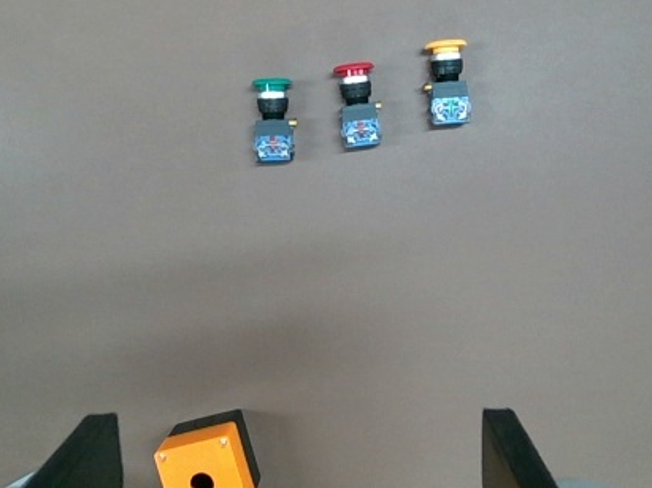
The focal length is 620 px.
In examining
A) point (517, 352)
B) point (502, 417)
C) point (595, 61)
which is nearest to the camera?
point (502, 417)

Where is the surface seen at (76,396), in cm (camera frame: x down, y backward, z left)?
(15.5, -64.0, 25.3)

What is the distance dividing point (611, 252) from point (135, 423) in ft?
1.649

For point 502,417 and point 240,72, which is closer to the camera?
point 502,417

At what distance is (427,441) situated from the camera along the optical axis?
0.624 m

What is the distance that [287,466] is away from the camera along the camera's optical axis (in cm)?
63.6

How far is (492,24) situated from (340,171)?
202mm

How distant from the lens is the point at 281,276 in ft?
2.001

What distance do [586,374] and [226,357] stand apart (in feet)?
1.168

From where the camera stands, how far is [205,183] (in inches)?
23.71

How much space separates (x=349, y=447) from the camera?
2.066 ft

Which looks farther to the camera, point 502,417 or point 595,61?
point 595,61

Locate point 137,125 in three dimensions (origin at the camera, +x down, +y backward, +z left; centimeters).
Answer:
(-11.6, -59.9, 18.5)

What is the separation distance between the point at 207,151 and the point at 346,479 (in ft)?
1.170

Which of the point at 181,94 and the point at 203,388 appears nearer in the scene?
the point at 181,94

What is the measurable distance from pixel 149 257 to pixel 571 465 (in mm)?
468

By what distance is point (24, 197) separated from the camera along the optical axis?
61.5 centimetres

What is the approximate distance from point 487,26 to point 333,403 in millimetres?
397

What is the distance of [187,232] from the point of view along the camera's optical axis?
2.000ft

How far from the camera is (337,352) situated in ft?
2.024

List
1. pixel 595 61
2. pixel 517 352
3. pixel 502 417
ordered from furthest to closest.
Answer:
pixel 517 352
pixel 595 61
pixel 502 417

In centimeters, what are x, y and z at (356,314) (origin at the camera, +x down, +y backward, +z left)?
(6.9, -61.1, -3.0)

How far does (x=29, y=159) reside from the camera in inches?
23.98
